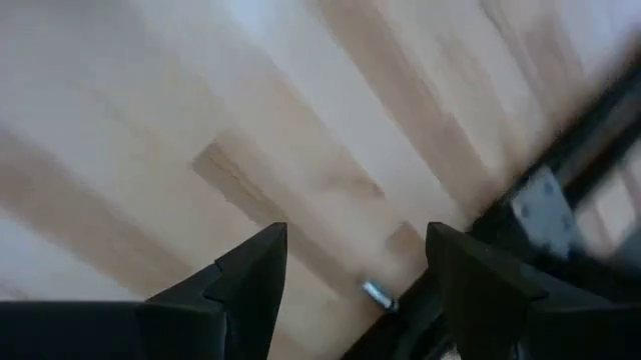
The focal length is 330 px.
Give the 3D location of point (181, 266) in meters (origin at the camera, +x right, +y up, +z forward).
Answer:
(-0.099, -0.059, 0.225)

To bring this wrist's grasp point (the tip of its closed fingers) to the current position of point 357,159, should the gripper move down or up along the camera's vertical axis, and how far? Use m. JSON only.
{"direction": "up", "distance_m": 0.036}

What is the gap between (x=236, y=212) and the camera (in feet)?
0.75

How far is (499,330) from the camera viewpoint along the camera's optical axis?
68 mm

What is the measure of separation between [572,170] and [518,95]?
100 mm

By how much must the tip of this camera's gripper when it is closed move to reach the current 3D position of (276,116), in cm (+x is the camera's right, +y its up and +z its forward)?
(-4.2, 6.3, 11.3)

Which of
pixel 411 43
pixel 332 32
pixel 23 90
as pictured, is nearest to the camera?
pixel 23 90

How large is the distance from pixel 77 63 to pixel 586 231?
0.48m

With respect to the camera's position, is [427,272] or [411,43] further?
[427,272]

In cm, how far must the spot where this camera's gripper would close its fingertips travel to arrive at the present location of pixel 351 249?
16.4

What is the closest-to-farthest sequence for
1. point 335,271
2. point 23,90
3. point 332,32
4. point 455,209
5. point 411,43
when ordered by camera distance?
point 23,90, point 332,32, point 411,43, point 335,271, point 455,209

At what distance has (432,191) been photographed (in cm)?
28.1

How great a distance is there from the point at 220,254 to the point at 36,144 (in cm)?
12.5

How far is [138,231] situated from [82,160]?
54 mm

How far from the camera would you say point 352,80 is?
23.3 cm

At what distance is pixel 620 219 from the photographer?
381 mm

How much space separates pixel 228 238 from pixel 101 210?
3.16 inches

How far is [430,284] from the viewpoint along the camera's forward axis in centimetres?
29.3

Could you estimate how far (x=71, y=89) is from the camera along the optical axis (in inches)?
7.09

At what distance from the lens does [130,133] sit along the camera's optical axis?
0.640 feet

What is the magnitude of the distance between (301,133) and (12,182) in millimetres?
171

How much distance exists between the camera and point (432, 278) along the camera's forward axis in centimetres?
29.4

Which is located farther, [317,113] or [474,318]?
[317,113]

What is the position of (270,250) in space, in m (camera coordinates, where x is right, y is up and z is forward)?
(-0.014, -0.018, 0.084)

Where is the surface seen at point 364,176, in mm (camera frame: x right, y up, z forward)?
(32, 4, 256)

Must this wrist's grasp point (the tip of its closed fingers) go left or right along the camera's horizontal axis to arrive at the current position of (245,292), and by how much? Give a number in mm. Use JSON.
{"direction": "left", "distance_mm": 27}

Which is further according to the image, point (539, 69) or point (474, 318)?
point (539, 69)
